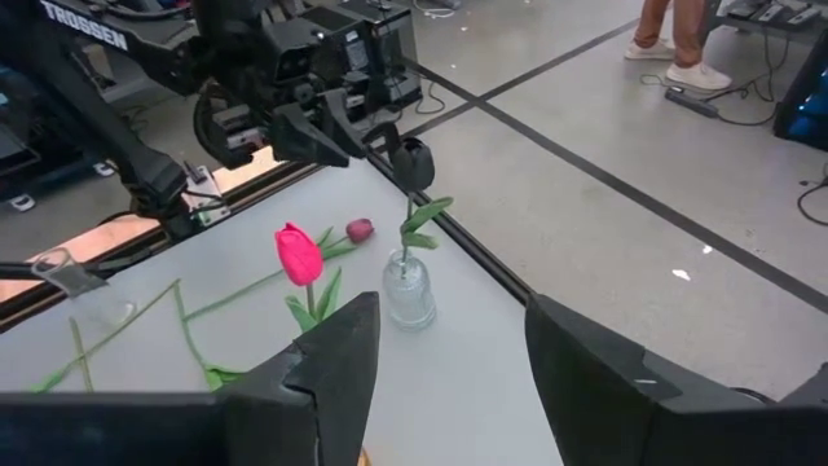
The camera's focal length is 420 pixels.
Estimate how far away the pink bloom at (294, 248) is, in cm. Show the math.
Physical size ≈ 4.4 cm
Endpoints: (281, 229), (315, 279)
Size in pixels = sqrt((315 - 281)^2 + (279 - 229)^2) = 60 px
Distance = focal length * physical size / size in pixels = 420 * 4.4 / 60 = 30.8 cm
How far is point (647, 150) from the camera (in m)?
2.027
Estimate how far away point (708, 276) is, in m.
1.528
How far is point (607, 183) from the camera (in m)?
1.913
